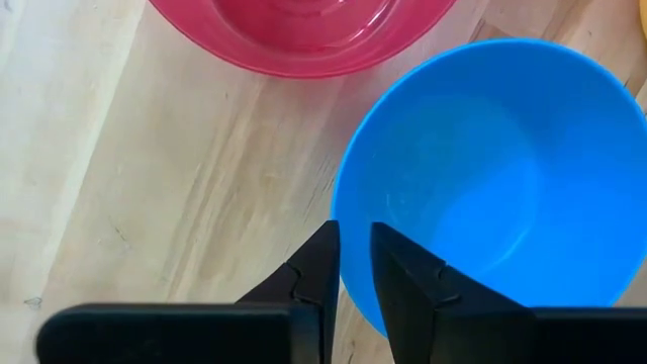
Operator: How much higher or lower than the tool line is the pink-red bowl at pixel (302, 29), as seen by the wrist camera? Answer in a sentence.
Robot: Moving 7.1 cm up aligns it.
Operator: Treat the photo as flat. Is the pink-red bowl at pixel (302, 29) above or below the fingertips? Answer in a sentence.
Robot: In the photo, the pink-red bowl at pixel (302, 29) is above the fingertips.
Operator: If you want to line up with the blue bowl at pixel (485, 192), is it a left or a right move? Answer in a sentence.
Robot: For the blue bowl at pixel (485, 192), it's right.
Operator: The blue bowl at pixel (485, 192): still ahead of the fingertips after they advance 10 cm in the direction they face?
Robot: No
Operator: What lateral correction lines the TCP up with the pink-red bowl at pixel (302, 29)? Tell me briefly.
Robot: About 2.1 cm left.
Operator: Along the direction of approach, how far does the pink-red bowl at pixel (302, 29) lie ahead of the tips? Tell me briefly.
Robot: Around 6.8 cm to go.
